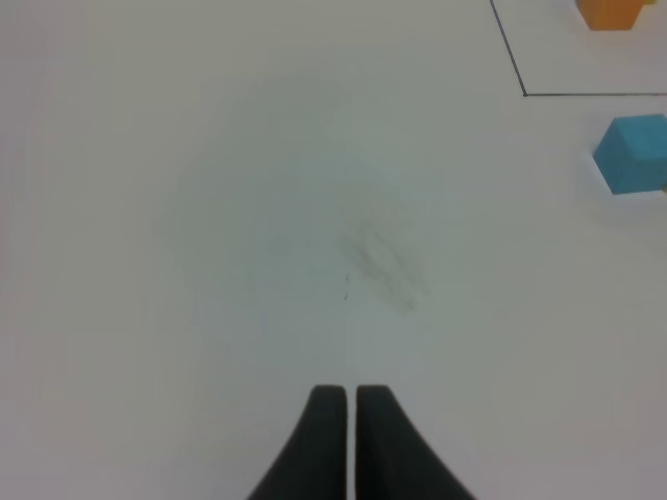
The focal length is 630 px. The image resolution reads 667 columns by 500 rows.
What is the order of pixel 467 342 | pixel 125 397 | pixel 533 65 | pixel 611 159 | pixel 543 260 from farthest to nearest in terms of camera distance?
1. pixel 533 65
2. pixel 611 159
3. pixel 543 260
4. pixel 467 342
5. pixel 125 397

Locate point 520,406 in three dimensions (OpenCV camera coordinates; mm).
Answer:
(101, 85, 355)

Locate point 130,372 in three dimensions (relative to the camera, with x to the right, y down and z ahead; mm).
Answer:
(-115, 65, 352)

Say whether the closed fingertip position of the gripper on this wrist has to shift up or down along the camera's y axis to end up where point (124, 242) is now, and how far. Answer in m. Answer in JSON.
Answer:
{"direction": "up", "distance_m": 0.038}

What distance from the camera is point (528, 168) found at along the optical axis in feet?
1.539

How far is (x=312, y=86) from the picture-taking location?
1.661ft

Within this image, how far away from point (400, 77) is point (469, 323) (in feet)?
0.761

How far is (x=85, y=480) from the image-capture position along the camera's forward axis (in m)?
0.316

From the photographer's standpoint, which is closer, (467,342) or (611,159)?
(467,342)

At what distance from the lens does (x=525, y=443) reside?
1.124 ft

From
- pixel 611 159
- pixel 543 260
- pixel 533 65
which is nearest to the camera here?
pixel 543 260

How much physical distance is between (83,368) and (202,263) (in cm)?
9.2

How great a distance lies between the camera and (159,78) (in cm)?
50.0

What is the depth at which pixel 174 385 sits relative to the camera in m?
0.349

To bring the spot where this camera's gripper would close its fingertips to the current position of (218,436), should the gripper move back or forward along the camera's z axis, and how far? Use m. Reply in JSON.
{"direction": "forward", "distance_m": 0.209}

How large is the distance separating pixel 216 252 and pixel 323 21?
263mm

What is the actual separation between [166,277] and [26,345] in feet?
0.277

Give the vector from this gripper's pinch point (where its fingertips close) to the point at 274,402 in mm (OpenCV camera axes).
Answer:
(-39, 51, 222)

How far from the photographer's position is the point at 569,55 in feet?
1.812

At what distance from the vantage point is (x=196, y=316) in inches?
14.79

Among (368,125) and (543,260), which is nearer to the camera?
(543,260)

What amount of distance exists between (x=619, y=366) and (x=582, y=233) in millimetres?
99

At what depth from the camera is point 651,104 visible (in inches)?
20.54

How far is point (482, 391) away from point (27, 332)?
0.260 m

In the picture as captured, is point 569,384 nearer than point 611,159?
Yes

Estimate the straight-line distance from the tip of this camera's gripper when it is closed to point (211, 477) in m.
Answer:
0.224

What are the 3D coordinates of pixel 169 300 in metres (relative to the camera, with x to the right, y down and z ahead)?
(-0.102, 0.028, 0.381)
